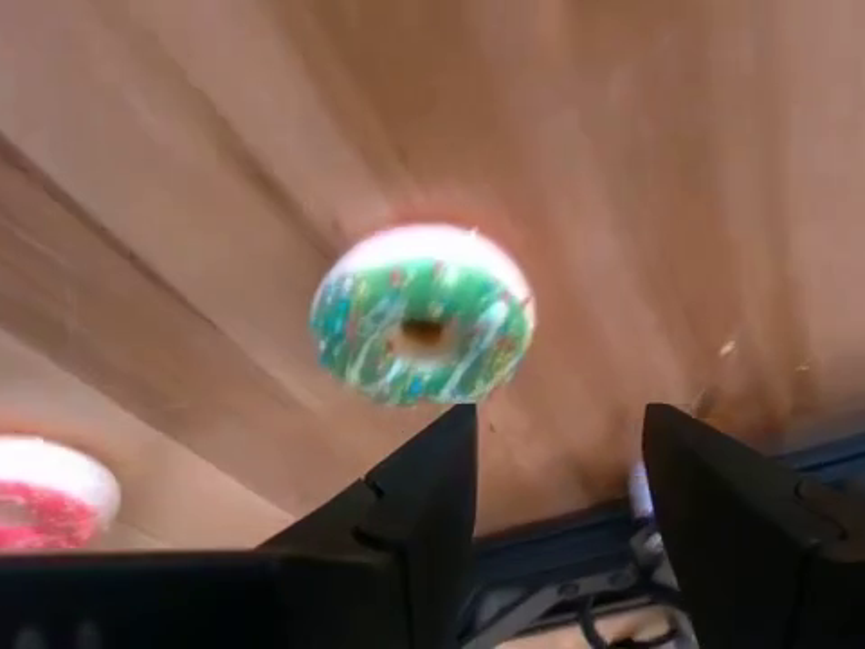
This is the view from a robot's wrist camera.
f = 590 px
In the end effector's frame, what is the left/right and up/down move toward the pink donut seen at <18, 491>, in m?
Move the gripper 0.154 m to the left and 0.048 m down.
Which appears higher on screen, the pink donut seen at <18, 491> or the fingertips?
The fingertips are higher in the camera image.
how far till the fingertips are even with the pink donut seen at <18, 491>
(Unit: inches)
Estimated 1.7 in.
